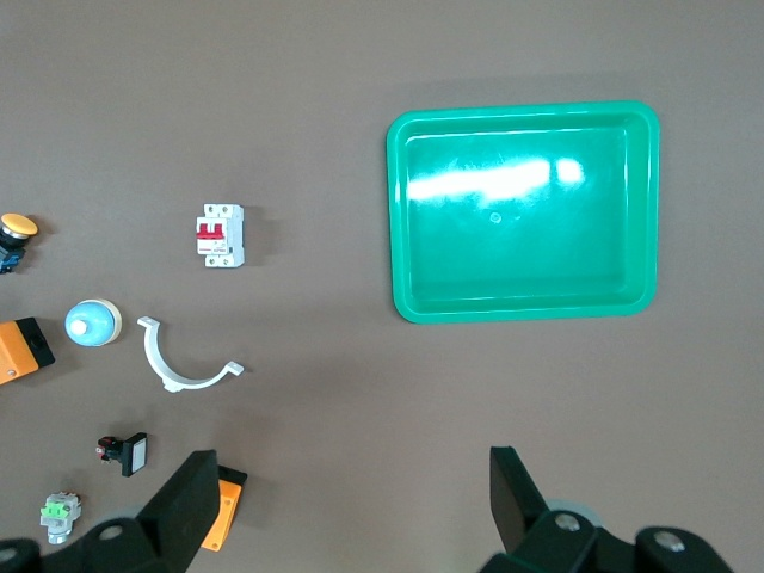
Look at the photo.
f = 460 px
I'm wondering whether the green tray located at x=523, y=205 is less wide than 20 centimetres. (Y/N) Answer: N
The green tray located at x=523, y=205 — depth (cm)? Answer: 59.5
